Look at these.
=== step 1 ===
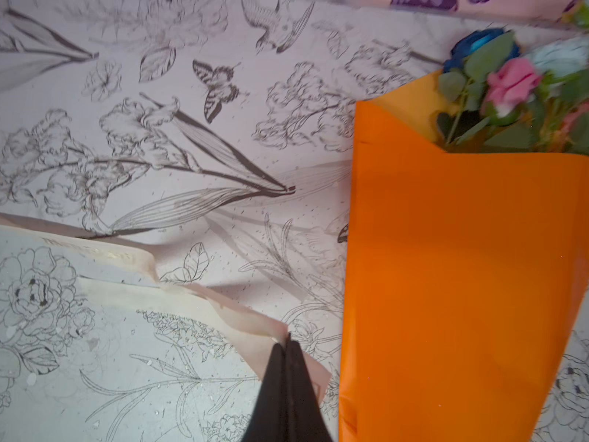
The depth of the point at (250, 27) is 355 mm.
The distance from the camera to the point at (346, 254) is 295 mm.
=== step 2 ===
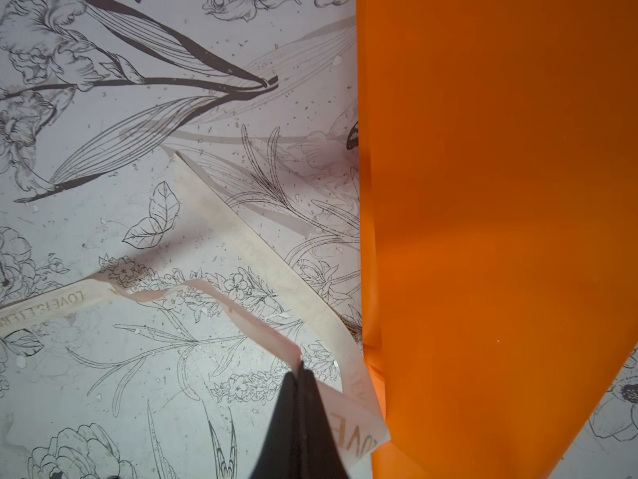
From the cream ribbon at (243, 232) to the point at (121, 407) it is 198 mm.
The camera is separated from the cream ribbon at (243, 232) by 231 mm.
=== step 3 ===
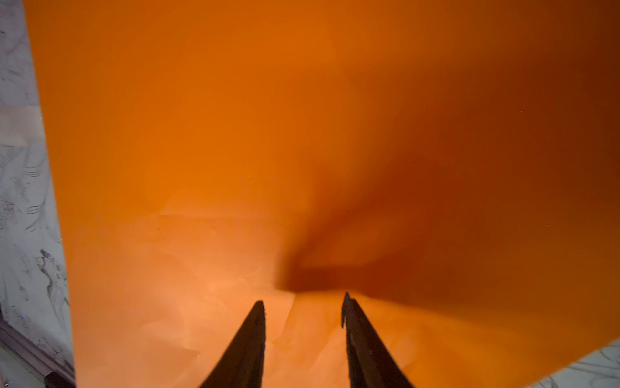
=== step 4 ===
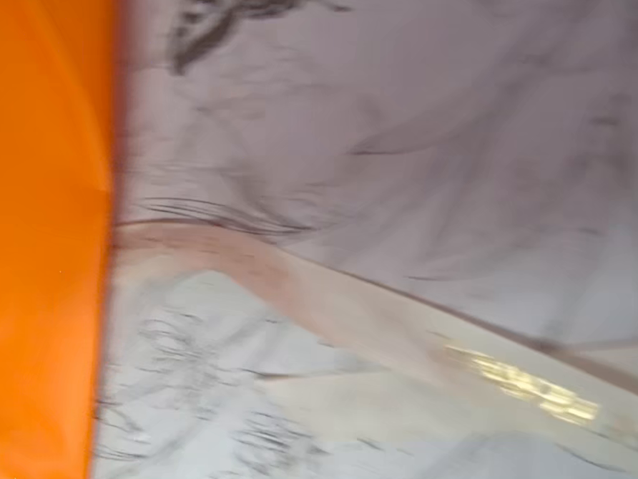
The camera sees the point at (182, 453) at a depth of 193 mm.
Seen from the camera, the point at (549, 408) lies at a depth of 186 mm.
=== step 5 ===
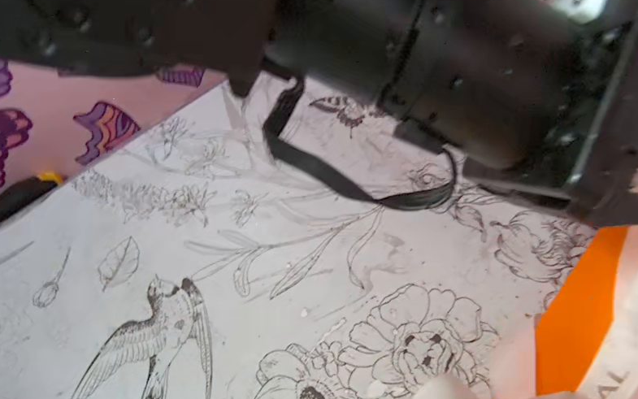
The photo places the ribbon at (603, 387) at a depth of 239 mm.
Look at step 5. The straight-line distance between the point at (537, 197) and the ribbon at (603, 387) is 107 mm.
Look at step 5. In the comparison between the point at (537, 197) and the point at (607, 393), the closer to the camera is the point at (537, 197).
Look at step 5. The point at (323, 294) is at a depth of 413 mm.
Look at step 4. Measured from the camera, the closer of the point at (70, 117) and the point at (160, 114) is the point at (70, 117).
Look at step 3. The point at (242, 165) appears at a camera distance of 98 mm.
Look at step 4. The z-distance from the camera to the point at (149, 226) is 195 mm.
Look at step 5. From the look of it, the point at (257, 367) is 387 mm from the camera.
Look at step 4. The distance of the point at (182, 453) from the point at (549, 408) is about 135 mm.
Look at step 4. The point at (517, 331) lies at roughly 187 mm from the camera.
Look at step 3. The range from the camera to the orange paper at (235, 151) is 96 mm.
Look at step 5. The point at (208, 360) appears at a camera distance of 400 mm.
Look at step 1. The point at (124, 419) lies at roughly 258 mm from the camera.
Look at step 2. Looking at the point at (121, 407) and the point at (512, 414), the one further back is the point at (121, 407).
